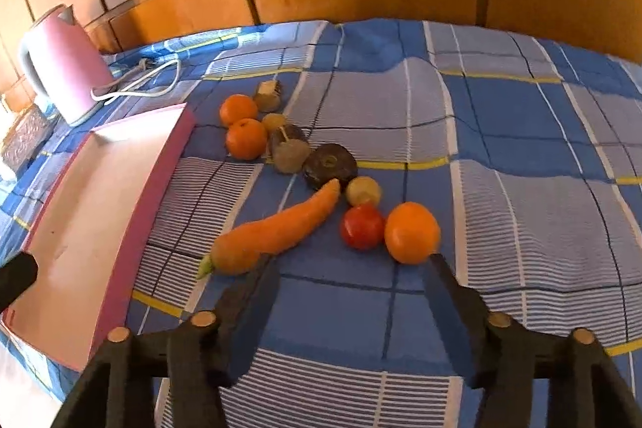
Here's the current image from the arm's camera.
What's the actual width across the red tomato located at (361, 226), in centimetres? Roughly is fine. 3 centimetres
